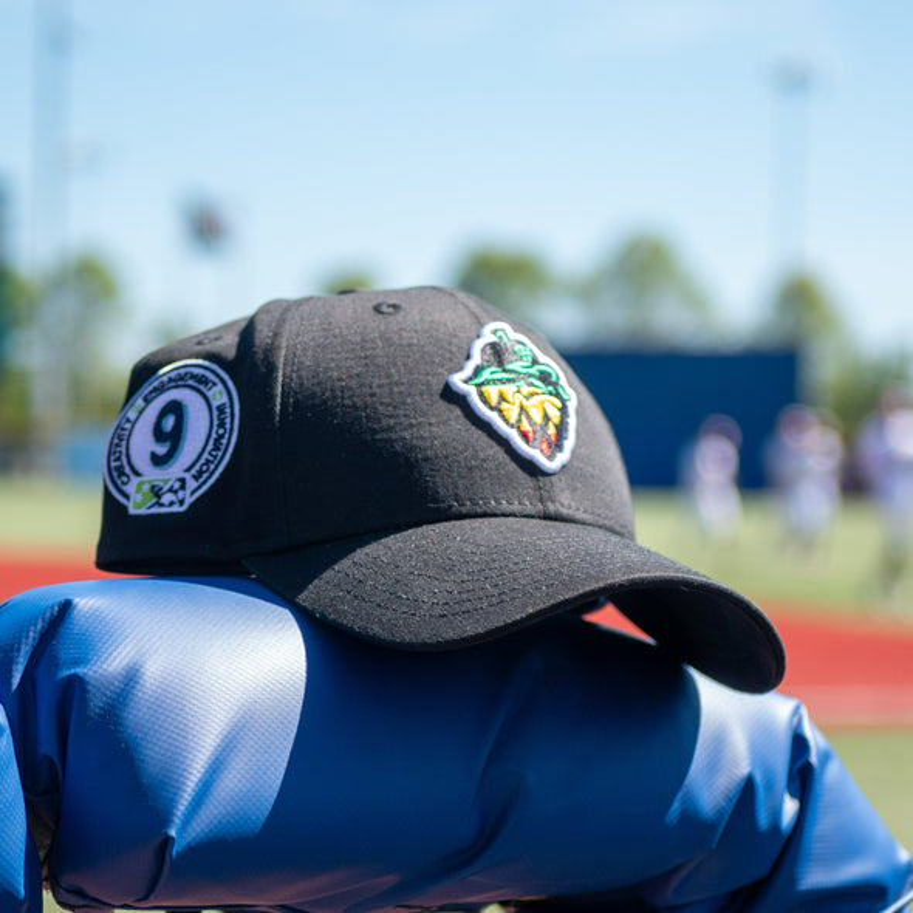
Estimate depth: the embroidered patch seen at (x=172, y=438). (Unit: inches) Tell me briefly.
28.8 inches.
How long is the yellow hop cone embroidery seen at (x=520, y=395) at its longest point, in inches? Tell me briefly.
Maybe 2.2 inches.
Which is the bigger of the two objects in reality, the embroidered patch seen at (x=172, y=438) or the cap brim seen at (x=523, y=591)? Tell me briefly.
The cap brim, at its longest.
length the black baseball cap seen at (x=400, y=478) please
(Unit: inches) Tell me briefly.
Probably 9.9 inches.
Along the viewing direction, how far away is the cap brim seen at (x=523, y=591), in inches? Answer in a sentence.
The camera is 26.3 inches from the cap brim seen at (x=523, y=591).
